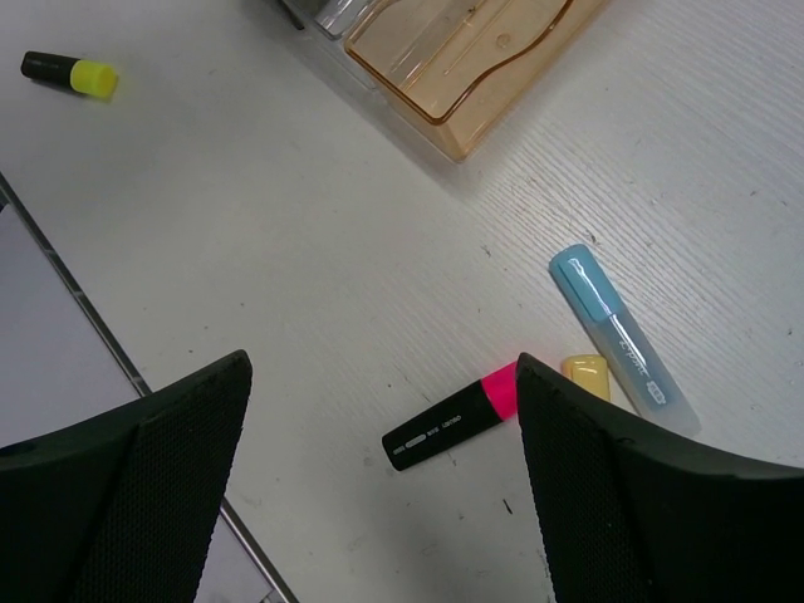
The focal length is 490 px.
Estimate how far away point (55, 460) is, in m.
0.070
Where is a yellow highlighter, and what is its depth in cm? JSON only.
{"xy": [587, 371], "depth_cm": 26.9}
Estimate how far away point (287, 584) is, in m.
0.323
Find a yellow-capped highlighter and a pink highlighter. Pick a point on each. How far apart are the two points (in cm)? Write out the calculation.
Yellow-capped highlighter: at (84, 76), depth ≈ 40.4 cm
Pink highlighter: at (481, 405), depth ≈ 28.0 cm
Offset across the image ≈ 39.7 cm
Depth offset = 40.4 - 28.0 = 12.4 cm
Total distance = sqrt(offset across the image^2 + depth offset^2) = sqrt(39.7^2 + 12.4^2) = 41.6 cm
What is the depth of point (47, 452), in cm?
7.4
